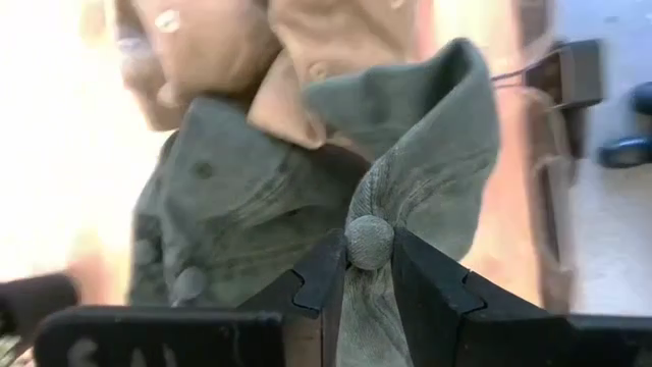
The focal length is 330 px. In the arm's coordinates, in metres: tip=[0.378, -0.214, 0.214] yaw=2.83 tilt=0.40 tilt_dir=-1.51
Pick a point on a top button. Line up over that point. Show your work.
Top button: at (369, 243)
Where the gripper would land: (359, 244)
Offset right in the image ≈ 0.004 m
Offset up in the image ≈ 0.002 m
Image right, in the arm's axes = (cos(yaw), sin(yaw)) = (cos(2.83), sin(2.83)) = (-0.952, 0.307)
Image up, in the arm's axes = (-sin(yaw), cos(yaw)) = (-0.307, -0.952)
Move = offset right * image right + offset up * image up = 0.004 * (-0.952, 0.307) + 0.002 * (-0.307, -0.952) = (-0.004, -0.001) m
Goal = tip + move = (0.378, -0.214) + (-0.004, -0.001) = (0.374, -0.215) m
Length of the move = sqrt((-0.004)^2 + (-0.001)^2) = 0.004 m
Lined up before the move (within 0.02 m)? 0.004 < 0.02, so yes
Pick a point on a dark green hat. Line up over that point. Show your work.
Dark green hat: at (428, 153)
Where the gripper would land: (359, 244)
Offset right in the image ≈ 0.023 m
Offset up in the image ≈ 0.029 m
Image right, in the arm's axes = (cos(yaw), sin(yaw)) = (cos(2.83), sin(2.83)) = (-0.952, 0.307)
Image up, in the arm's axes = (-sin(yaw), cos(yaw)) = (-0.307, -0.952)
Move = offset right * image right + offset up * image up = 0.023 * (-0.952, 0.307) + 0.029 * (-0.307, -0.952) = (-0.031, -0.021) m
Goal = tip + move = (0.378, -0.214) + (-0.031, -0.021) = (0.347, -0.235) m
Length of the move = sqrt((-0.031)^2 + (-0.021)^2) = 0.037 m
Lined up before the move (within 0.02 m)? 0.037 >= 0.02, so no
